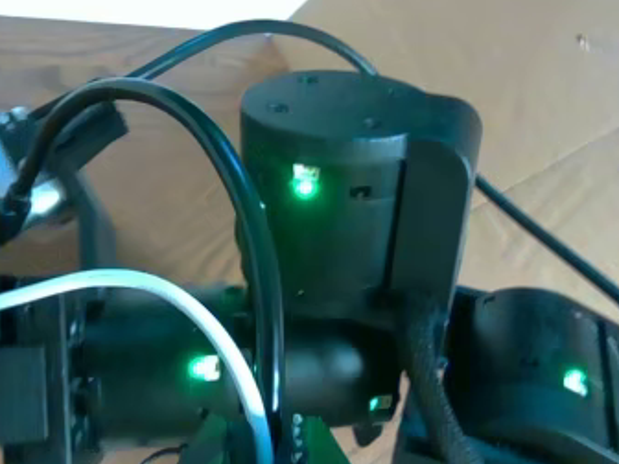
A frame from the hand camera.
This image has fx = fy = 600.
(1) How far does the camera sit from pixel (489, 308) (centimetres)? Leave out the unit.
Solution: 21.1
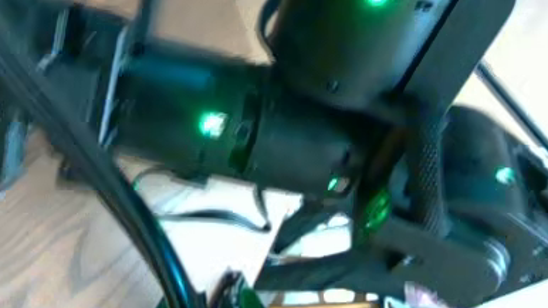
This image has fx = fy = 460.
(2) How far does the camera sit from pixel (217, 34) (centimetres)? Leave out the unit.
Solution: 75.1
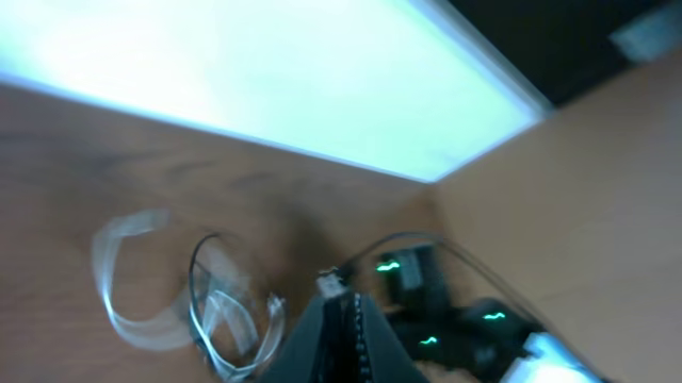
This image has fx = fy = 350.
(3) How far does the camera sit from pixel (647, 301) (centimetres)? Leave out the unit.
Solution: 72.5
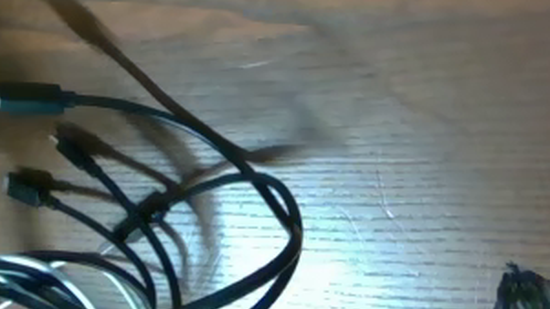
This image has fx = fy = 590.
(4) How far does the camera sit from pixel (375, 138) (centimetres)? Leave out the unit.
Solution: 26.1
